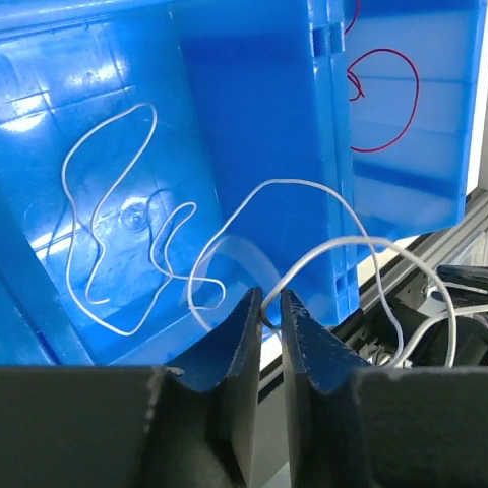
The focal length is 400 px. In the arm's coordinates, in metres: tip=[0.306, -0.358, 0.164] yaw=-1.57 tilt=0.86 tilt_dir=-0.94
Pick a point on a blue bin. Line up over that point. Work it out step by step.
Blue bin: at (242, 76)
Spot straight below the gripper: (112, 207)
Gap right in the image ≈ 0.060 m
Gap up in the image ≈ 0.074 m
Image right, in the arm's axes = (cos(yaw), sin(yaw)) = (cos(-1.57), sin(-1.57)) = (0.001, -1.000)
Image up, in the arm's axes = (-sin(yaw), cos(yaw)) = (1.000, 0.001)
Move = gap right × image right + gap up × image up = 0.060 × (0.001, -1.000) + 0.074 × (1.000, 0.001) = (0.074, -0.060) m
New position = tip + move = (0.306, -0.358) + (0.074, -0.060) = (0.380, -0.418) m
Distance to move = √(0.074² + (-0.060)²) = 0.095 m
Lined up already (within 0.02 m)? 0.095 ≥ 0.02, so no
